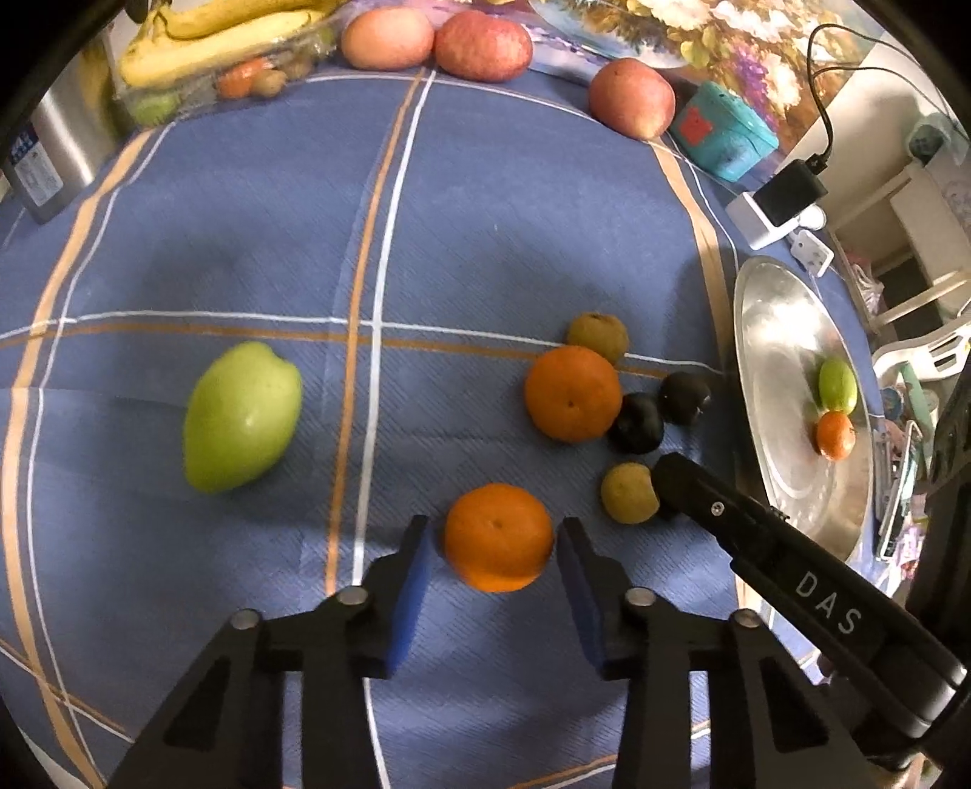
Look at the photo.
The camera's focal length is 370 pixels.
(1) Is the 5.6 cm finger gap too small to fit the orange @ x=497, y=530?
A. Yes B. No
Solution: B
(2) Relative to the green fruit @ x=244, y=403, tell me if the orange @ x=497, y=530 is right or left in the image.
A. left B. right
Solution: B
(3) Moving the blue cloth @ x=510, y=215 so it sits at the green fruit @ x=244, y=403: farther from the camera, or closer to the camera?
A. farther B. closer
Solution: B
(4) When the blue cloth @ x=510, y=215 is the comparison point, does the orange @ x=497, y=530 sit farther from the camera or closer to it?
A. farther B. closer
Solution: B
